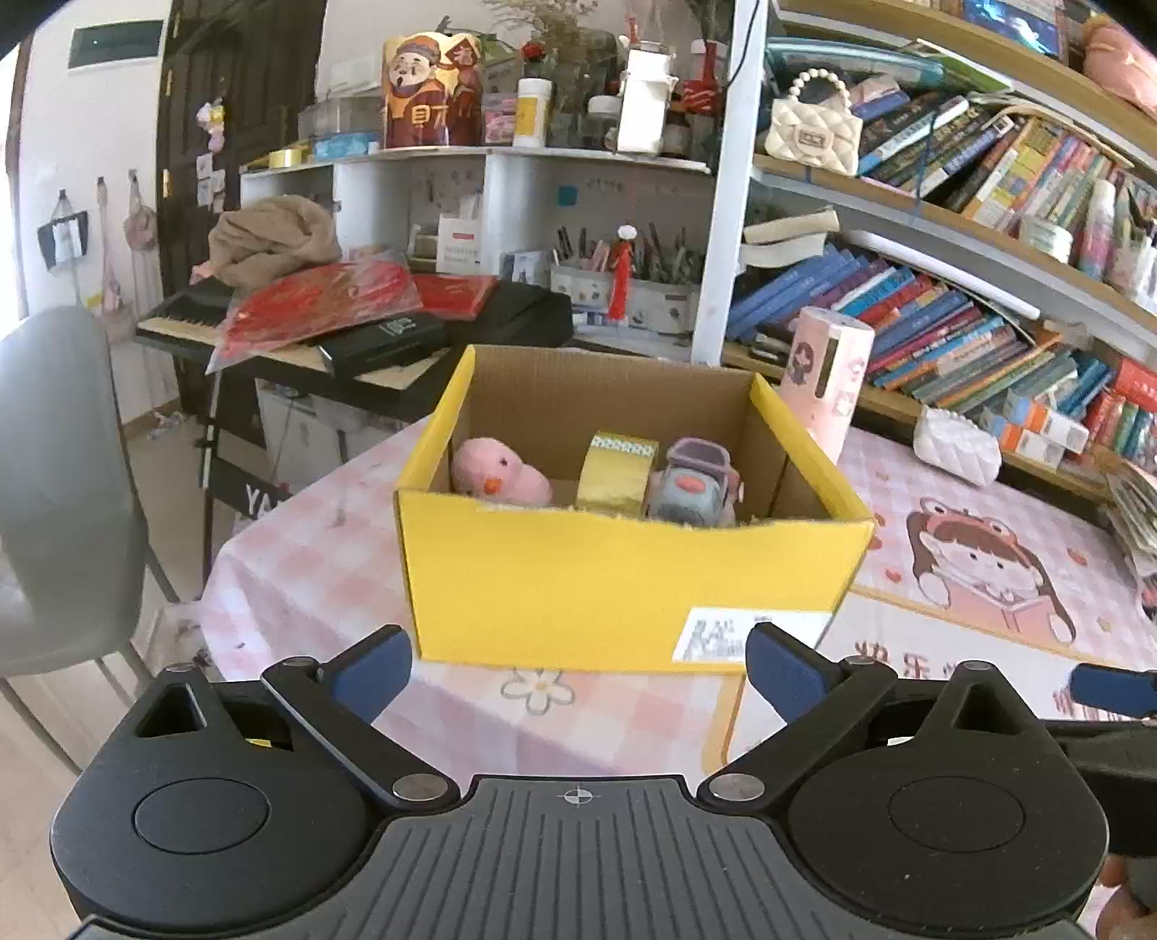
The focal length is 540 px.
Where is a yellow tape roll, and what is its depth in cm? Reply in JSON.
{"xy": [615, 471], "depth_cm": 34.5}
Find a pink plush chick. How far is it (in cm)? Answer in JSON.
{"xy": [498, 473], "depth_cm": 33.7}
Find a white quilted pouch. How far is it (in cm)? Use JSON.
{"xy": [954, 445], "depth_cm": 56.1}
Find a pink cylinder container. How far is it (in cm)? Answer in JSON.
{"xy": [826, 377], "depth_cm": 48.4}
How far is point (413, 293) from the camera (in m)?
0.757
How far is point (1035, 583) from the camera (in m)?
0.409
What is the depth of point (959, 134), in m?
0.475
